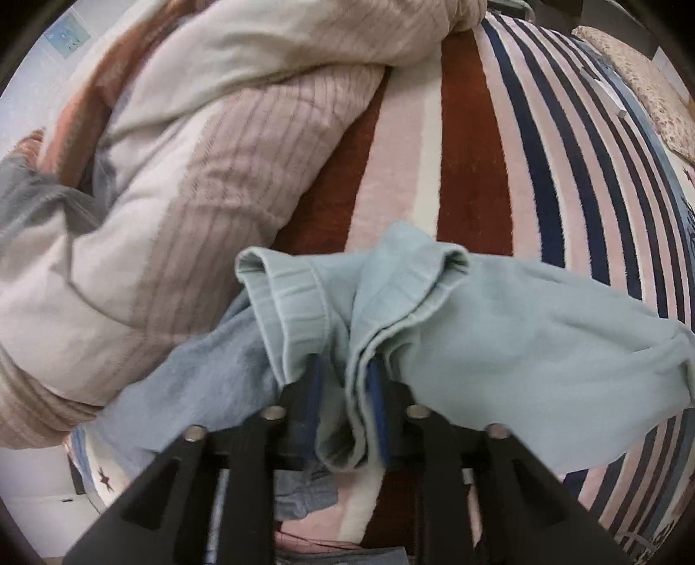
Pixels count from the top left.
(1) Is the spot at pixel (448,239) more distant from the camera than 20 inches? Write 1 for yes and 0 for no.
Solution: 0
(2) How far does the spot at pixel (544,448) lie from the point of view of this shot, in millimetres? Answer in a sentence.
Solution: The spot at pixel (544,448) appears at a camera distance of 148 millimetres.
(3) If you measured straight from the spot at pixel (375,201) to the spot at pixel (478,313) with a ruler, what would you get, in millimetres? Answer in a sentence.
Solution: The spot at pixel (375,201) and the spot at pixel (478,313) sit about 140 millimetres from each other.
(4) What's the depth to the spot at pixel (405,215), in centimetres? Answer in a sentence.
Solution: The estimated depth of the spot at pixel (405,215) from the camera is 23.7 centimetres.
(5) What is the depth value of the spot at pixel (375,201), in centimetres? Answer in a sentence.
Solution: Looking through the camera, the spot at pixel (375,201) is about 24.5 centimetres away.
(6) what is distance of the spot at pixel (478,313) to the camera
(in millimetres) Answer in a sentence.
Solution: The distance from the camera to the spot at pixel (478,313) is 191 millimetres.
